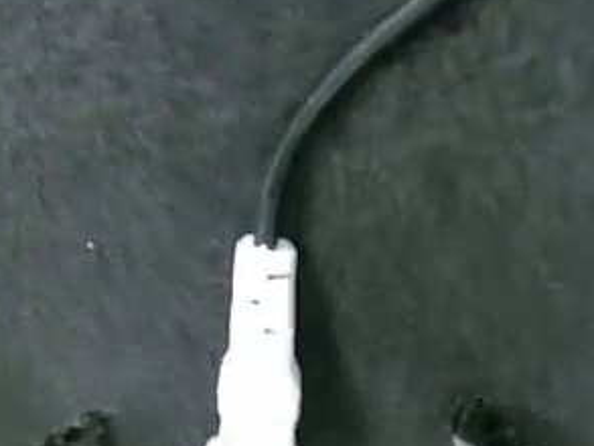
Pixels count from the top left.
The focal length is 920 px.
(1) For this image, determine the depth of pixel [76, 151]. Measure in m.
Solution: 0.129 m
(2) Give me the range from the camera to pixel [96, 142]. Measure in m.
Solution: 0.127 m
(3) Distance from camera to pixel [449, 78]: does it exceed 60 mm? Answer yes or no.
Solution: yes
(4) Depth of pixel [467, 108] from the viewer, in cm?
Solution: 10.9 cm
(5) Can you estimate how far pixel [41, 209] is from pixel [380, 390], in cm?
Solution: 5.6 cm
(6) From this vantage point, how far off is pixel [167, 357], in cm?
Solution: 13.9 cm
